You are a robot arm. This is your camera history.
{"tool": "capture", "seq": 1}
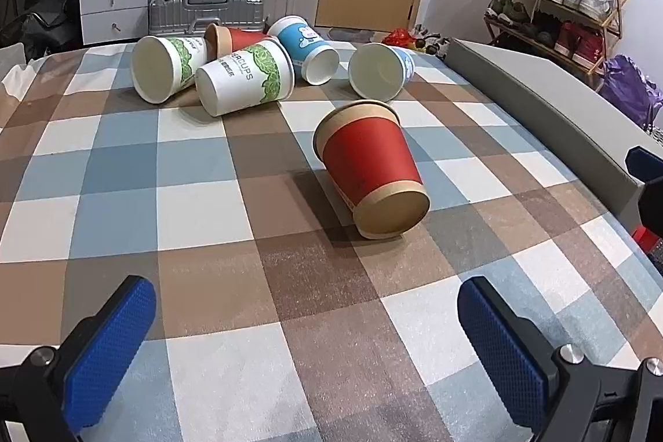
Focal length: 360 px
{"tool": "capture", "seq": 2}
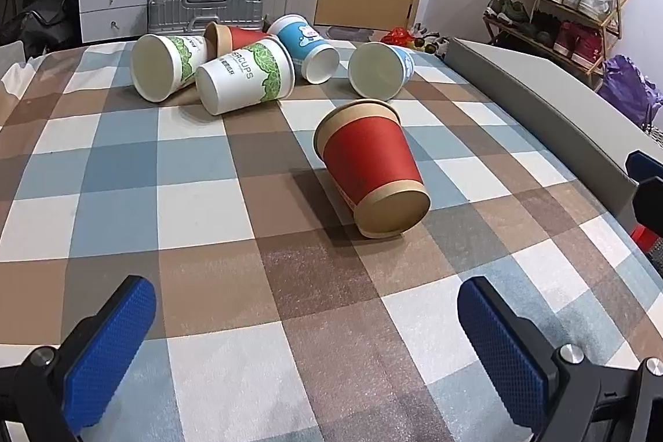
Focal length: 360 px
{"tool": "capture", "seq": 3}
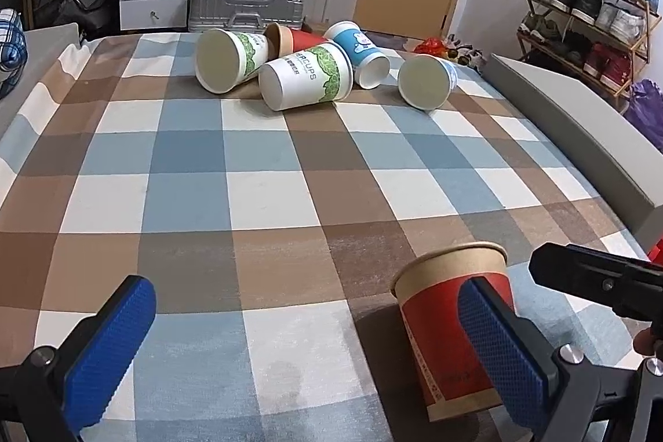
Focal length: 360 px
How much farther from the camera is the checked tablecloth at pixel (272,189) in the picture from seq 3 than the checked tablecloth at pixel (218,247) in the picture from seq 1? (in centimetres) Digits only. 5.6
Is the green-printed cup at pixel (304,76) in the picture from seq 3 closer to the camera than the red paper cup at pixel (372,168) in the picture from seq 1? no
